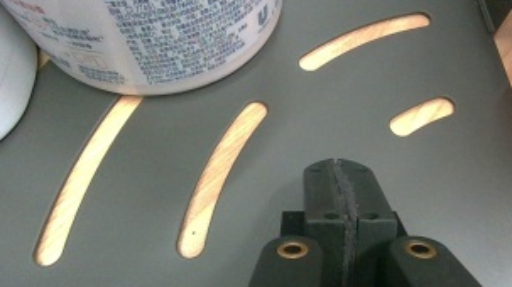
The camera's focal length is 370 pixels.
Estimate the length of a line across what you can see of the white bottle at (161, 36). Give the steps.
Actual size ~ 7.1 cm
Edge pixels: (31, 36), (267, 36)
Size in pixels = 267 - 31 = 236 px
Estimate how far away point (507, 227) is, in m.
0.110
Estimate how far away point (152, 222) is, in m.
0.108
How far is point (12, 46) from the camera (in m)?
0.115
